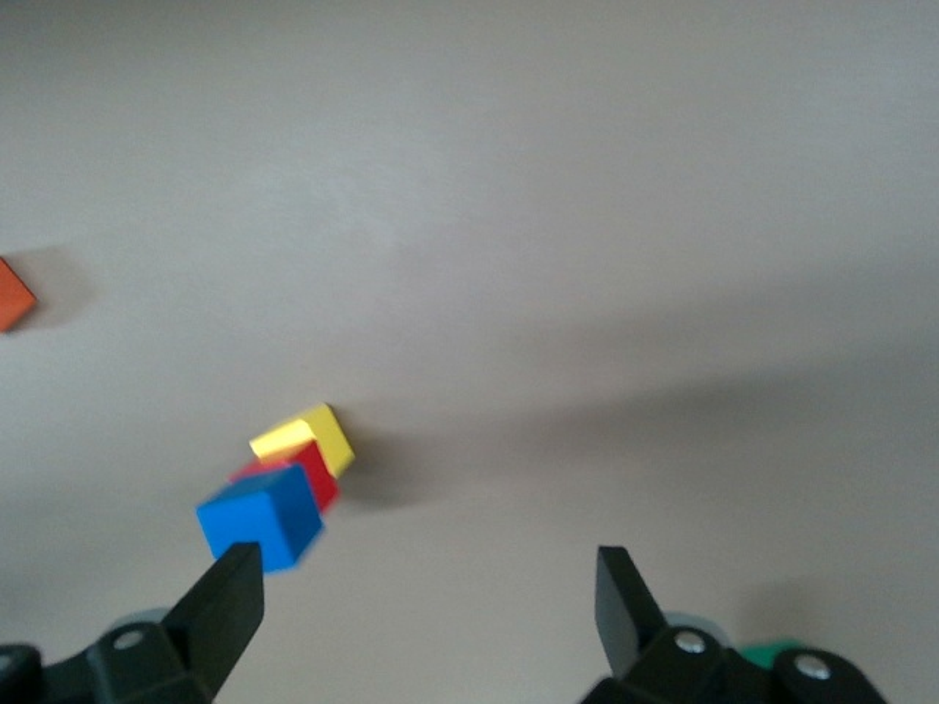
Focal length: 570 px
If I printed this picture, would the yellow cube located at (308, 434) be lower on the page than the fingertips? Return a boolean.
False.
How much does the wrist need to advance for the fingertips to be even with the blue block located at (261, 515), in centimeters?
About 16 centimeters along the axis.
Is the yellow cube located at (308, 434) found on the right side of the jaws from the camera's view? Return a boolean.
False
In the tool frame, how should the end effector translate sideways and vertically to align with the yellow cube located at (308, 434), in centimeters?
Aligning the claw with the yellow cube located at (308, 434) in gripper coordinates takes 11 centimeters left and 3 centimeters down.
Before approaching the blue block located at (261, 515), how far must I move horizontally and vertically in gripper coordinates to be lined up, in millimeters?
The alignment correction needed for the blue block located at (261, 515) in the end effector's frame is 111 millimeters left and 53 millimeters down.
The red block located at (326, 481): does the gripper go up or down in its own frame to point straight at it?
In the tool frame, the vertical direction toward the red block located at (326, 481) is down.
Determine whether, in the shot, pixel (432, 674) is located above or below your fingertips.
In the shot, pixel (432, 674) is below the fingertips.
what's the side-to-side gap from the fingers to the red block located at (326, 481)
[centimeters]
For the red block located at (326, 481): 9 centimeters left.
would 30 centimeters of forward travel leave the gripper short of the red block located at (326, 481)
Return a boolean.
False
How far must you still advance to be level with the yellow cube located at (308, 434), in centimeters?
About 25 centimeters along the axis.
